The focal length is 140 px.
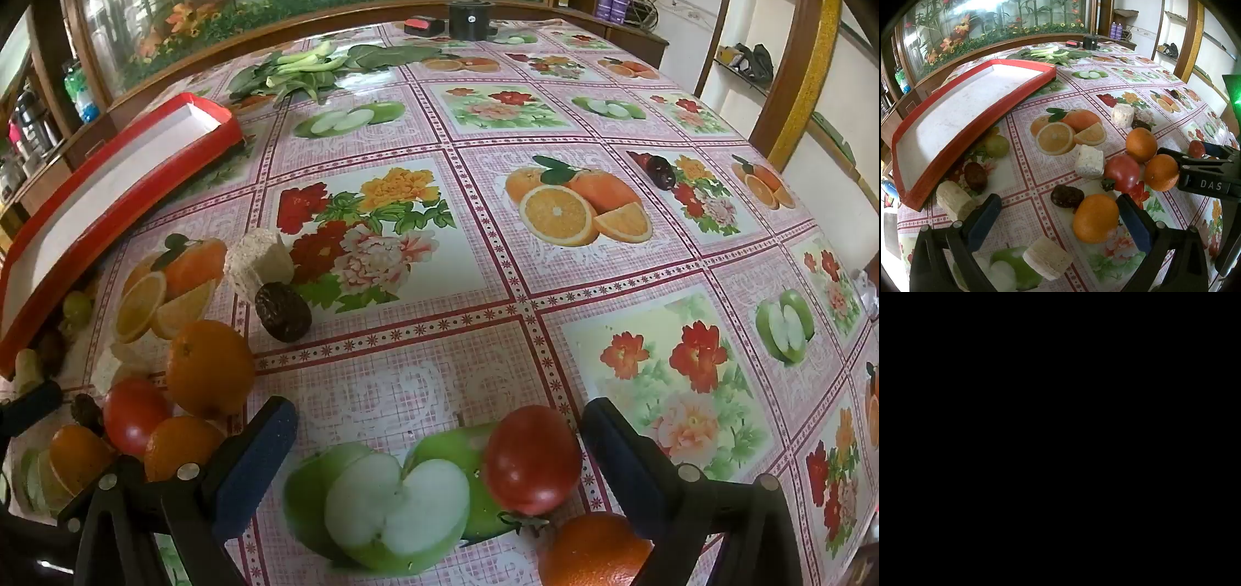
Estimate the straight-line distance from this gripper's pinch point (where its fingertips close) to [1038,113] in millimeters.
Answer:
104

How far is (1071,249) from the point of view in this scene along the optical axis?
87mm

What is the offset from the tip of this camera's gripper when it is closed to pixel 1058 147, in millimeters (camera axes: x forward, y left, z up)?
(13, 0, 42)

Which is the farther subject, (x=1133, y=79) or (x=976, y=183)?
(x=1133, y=79)

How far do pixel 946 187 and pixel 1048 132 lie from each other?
120 millimetres

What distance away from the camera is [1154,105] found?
0.655 feet

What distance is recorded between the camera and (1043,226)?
0.323 ft

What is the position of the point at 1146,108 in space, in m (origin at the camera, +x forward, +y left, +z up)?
(0.193, -0.151, 0.080)

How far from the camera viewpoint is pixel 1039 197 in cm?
11.3

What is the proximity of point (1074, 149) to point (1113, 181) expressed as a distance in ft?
0.182

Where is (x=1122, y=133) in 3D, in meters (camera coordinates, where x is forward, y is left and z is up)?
(0.156, -0.078, 0.026)

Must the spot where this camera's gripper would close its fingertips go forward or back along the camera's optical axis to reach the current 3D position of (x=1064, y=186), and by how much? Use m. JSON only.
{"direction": "back", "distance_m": 0.024}

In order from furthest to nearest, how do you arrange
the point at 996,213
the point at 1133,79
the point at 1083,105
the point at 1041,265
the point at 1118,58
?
the point at 1118,58 > the point at 1133,79 > the point at 1083,105 > the point at 996,213 > the point at 1041,265

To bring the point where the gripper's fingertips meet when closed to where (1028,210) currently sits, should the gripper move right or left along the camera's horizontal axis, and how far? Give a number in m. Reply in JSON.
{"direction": "left", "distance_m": 0.025}

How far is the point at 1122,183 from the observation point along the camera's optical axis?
9.9 cm

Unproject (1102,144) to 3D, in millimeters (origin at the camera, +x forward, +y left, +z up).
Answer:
(146, -48, 11)

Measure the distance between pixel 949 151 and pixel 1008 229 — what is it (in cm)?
9.2

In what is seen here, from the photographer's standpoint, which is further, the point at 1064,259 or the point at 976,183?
the point at 976,183

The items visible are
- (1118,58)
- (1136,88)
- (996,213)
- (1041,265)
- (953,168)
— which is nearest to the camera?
(1041,265)

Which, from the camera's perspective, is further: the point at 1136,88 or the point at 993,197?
the point at 1136,88

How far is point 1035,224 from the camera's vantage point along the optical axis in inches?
3.91

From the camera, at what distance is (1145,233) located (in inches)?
2.28

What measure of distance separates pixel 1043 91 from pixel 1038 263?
0.221m

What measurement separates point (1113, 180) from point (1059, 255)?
0.068 m

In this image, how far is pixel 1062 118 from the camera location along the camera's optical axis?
169mm

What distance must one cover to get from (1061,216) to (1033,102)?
157mm

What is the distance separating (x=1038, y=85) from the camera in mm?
187
